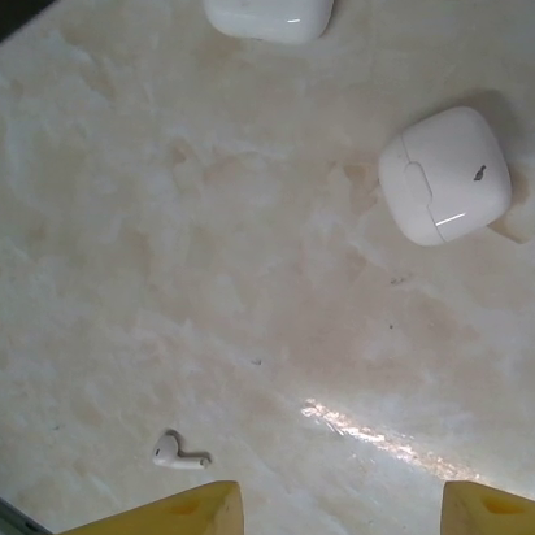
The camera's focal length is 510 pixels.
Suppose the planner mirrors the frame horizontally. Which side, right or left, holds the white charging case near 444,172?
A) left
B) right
A
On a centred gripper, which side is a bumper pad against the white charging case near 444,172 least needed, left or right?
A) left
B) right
A
